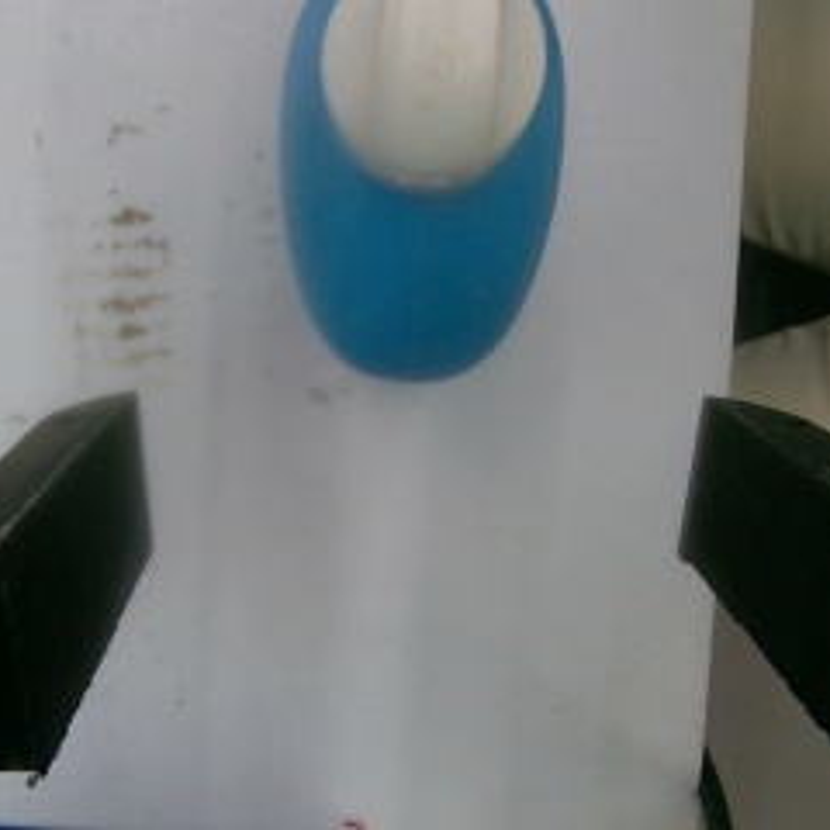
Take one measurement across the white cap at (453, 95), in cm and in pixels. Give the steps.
Actual size ≈ 3.0 cm
Opposite edges: (326, 95), (537, 95)
Size in pixels = 537 − 326 = 211 px
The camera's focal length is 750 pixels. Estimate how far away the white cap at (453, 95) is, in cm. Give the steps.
Distance from the camera = focal length × actual size / size in pixels = 750 × 3.0 / 211 = 10.7 cm
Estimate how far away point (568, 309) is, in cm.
29.5
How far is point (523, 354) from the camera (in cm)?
29.8
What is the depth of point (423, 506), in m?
0.307
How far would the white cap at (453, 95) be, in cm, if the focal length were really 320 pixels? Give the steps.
Distance from the camera = focal length × actual size / size in pixels = 320 × 3.0 / 211 = 4.5 cm
